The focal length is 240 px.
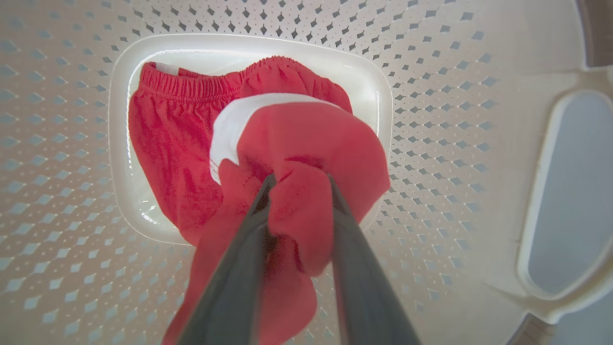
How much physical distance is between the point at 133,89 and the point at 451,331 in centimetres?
29.5

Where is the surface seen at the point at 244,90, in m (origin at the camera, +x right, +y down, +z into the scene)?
(-0.048, -0.061, 0.185)

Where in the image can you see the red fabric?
[296,143]

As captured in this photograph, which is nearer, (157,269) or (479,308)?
(479,308)

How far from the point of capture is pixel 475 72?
14.1cm

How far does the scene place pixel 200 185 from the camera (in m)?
0.185

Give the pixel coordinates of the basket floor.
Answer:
(431,96)

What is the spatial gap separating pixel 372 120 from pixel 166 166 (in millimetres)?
187

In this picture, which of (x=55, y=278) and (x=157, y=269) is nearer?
(x=55, y=278)

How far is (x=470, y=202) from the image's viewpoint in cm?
15.1

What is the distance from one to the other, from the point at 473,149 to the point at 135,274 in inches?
10.23

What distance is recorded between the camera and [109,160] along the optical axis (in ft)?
0.625

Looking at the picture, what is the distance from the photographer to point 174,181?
18.6 centimetres

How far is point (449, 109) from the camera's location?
167 mm

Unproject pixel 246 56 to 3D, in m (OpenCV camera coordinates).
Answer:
(-0.052, -0.100, 0.209)

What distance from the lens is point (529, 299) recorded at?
112mm

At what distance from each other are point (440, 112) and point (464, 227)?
0.085 m

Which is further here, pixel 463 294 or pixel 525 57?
pixel 463 294

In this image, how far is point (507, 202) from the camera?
130 millimetres
